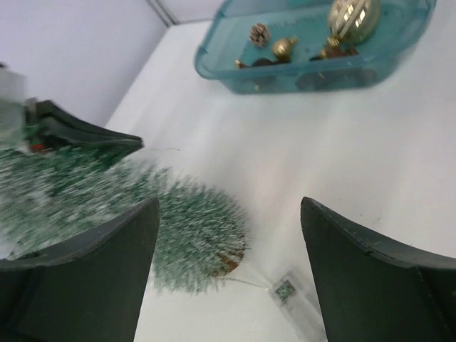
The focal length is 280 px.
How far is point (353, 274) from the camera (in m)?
0.085
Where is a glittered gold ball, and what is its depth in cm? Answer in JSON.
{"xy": [282, 48], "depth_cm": 50.4}
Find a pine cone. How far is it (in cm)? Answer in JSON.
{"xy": [260, 35], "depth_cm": 54.3}
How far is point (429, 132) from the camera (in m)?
0.341
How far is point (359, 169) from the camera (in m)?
0.364
